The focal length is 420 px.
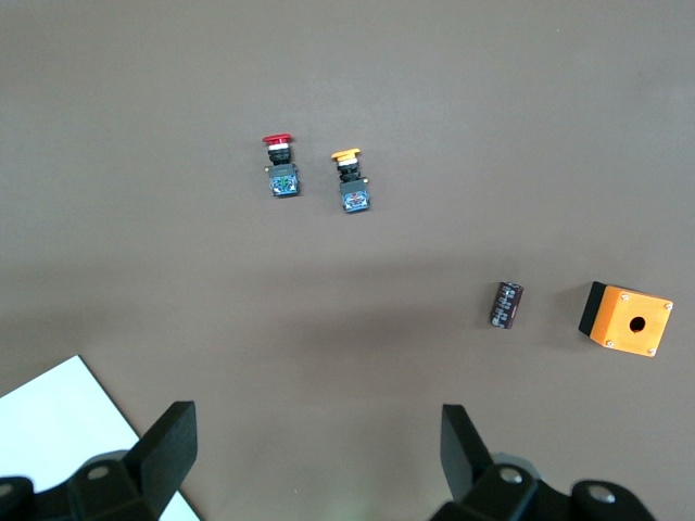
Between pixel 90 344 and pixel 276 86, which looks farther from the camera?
pixel 90 344

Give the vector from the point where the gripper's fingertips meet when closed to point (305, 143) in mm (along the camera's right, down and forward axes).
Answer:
(-50, -220, 406)

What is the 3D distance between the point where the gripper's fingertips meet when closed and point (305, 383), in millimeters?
488

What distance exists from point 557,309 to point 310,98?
459 millimetres

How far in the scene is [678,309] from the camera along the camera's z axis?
60.5 cm

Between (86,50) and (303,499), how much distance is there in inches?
28.61

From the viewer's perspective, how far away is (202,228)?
1.944 feet

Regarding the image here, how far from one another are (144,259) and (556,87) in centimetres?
61.5

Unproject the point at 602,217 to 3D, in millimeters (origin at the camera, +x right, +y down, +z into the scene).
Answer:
(352, -62, 582)

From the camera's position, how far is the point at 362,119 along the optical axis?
563 mm

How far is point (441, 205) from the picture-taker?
22.93 inches

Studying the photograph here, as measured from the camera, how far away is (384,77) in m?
0.553

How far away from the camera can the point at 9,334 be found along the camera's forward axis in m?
0.625

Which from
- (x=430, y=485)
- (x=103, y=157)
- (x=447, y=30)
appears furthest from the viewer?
(x=430, y=485)

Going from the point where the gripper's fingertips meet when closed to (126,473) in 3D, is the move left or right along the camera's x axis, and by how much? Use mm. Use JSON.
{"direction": "left", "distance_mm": 46}

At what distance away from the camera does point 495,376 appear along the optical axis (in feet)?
2.054

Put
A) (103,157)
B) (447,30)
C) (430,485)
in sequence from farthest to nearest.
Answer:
(430,485) > (103,157) > (447,30)

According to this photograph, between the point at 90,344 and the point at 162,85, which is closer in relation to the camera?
the point at 162,85

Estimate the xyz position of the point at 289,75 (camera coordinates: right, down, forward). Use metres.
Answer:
(-0.081, -0.247, 0.554)

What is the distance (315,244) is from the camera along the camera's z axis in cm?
59.4

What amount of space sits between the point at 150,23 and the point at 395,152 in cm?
36.3

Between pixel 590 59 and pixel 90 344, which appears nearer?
pixel 590 59

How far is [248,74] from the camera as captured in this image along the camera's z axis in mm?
554

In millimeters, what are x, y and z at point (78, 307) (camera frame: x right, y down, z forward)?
(-402, 67, 616)

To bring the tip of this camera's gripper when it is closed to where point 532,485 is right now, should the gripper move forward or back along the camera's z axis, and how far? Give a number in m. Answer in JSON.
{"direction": "back", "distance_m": 0.063}

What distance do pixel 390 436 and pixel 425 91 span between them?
50.6 centimetres

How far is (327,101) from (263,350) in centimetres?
36.4
